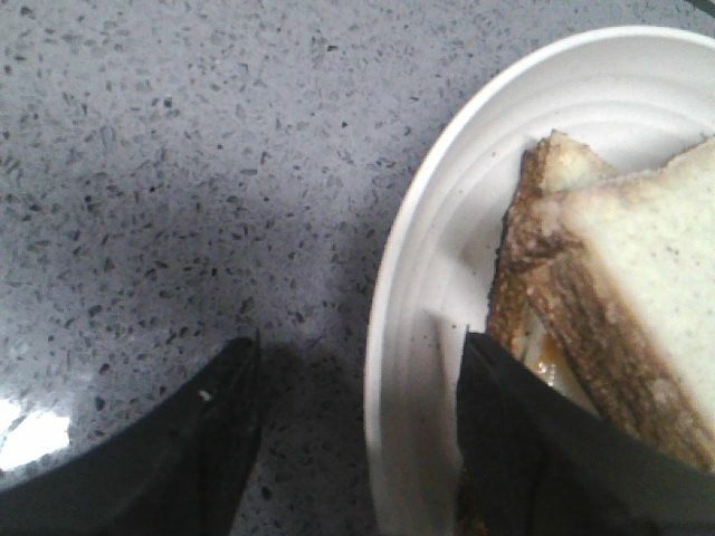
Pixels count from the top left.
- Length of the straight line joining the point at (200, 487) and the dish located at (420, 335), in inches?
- 2.8 in
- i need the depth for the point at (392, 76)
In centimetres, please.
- 15.3 cm
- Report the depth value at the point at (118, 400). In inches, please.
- 4.6 in
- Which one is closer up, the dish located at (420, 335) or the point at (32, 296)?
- The point at (32, 296)
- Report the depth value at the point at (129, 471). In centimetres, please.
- 6.8 cm
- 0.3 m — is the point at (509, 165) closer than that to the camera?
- Yes
